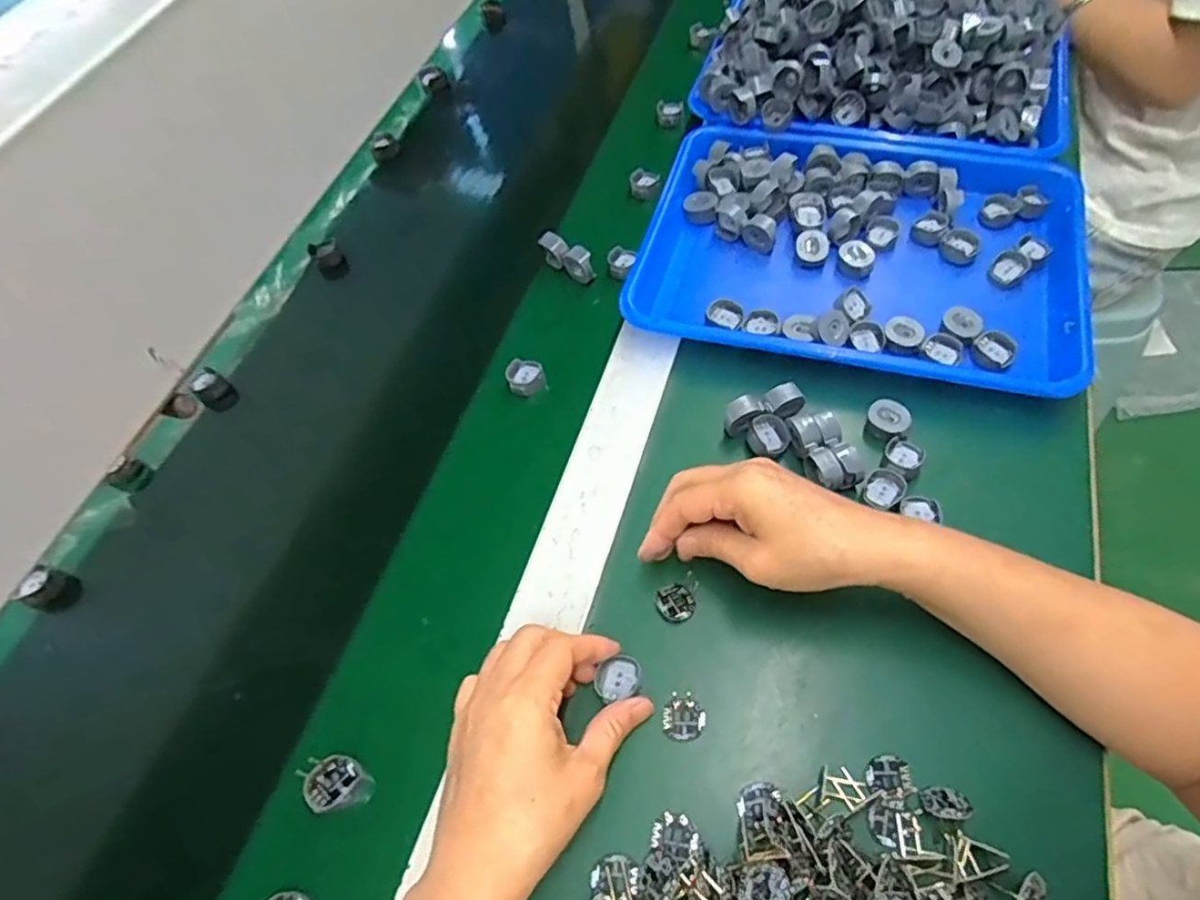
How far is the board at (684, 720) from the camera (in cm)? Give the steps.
Opposite edges: (685, 693), (684, 742)
Real span ≈ 2.8 cm
Span in the image = √((685 − 684)² + (742 − 693)²) = 49 px
Focal length ≈ 650 px
Depth = focal length × real span / span in the image = 650 × 2.8 / 49 = 37.1 cm
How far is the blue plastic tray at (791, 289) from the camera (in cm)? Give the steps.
Opposite edges: (626, 276), (1095, 354)
Real span ≈ 37.4 cm
Span in the image = √((1095 − 626)² + (354 − 276)²) = 475 px
Depth = focal length × real span / span in the image = 650 × 37.4 / 475 = 51.2 cm
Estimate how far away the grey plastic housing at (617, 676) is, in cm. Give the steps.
Opposite edges: (618, 654), (618, 701)
Real span ≈ 2.7 cm
Span in the image = 701 − 654 = 47 px
Depth = focal length × real span / span in the image = 650 × 2.7 / 47 = 37.3 cm
